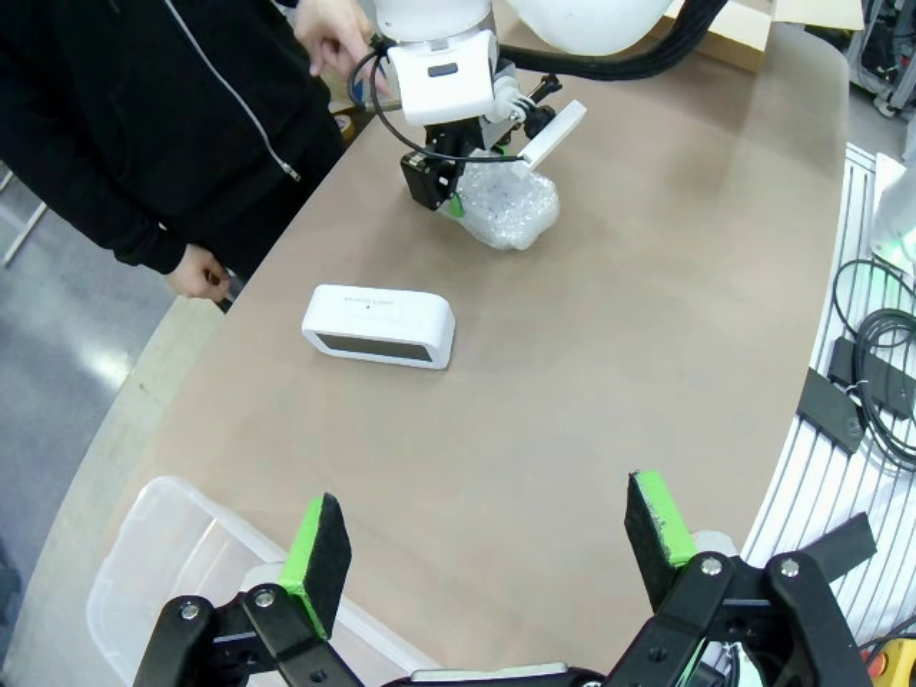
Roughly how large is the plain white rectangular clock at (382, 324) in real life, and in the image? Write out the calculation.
True size ≈ 13.8 cm
Edges: (305, 315), (452, 333)
Size in the image = √((452 − 305)² + (333 − 315)²) = 148 px
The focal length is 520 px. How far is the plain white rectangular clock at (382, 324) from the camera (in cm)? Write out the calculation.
Depth = focal length × true size / size in the image = 520 × 13.8 / 148 = 48.5 cm
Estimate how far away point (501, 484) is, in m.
0.454
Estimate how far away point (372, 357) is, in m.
0.503
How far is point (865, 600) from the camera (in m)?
0.445
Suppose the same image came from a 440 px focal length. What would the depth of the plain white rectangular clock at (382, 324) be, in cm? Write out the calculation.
Depth = focal length × true size / size in the image = 440 × 13.8 / 148 = 41.0 cm
